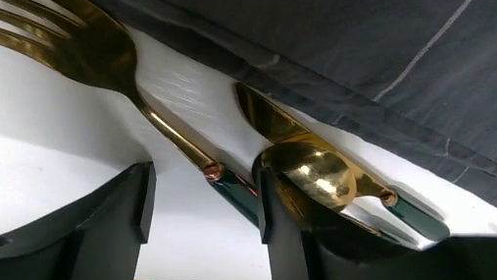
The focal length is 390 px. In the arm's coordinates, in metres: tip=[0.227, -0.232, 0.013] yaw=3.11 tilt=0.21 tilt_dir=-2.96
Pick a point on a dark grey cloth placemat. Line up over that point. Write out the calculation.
Dark grey cloth placemat: at (373, 9)
Going straight down, the gripper lands at: (202, 173)
Error right in the image ≈ 0.045 m
Error up in the image ≈ 0.070 m
Image right, in the arm's axes = (cos(yaw), sin(yaw)) = (cos(3.11), sin(3.11)) = (-1.000, 0.032)
Image up, in the arm's axes = (-sin(yaw), cos(yaw)) = (-0.032, -1.000)
Move = error right × image right + error up × image up = 0.045 × (-1.000, 0.032) + 0.070 × (-0.032, -1.000) = (-0.047, -0.069) m
New position = tip + move = (0.227, -0.232) + (-0.047, -0.069) = (0.180, -0.301) m
Distance to move = √((-0.047)² + (-0.069)²) = 0.083 m
Lined up to begin with (within 0.02 m)? 0.083 ≥ 0.02, so no
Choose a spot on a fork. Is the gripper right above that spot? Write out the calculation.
Fork: at (86, 47)
Going straight down, the gripper lands at: (202, 173)
Error right in the image ≈ -0.029 m
Error up in the image ≈ 0.062 m
Image right, in the arm's axes = (cos(yaw), sin(yaw)) = (cos(3.11), sin(3.11)) = (-1.000, 0.032)
Image up, in the arm's axes = (-sin(yaw), cos(yaw)) = (-0.032, -1.000)
Move = error right × image right + error up × image up = -0.029 × (-1.000, 0.032) + 0.062 × (-0.032, -1.000) = (0.027, -0.063) m
New position = tip + move = (0.227, -0.232) + (0.027, -0.063) = (0.254, -0.295) m
Distance to move = √(0.027² + (-0.063)²) = 0.069 m
Lined up (within 0.02 m)? 0.069 ≥ 0.02, so no
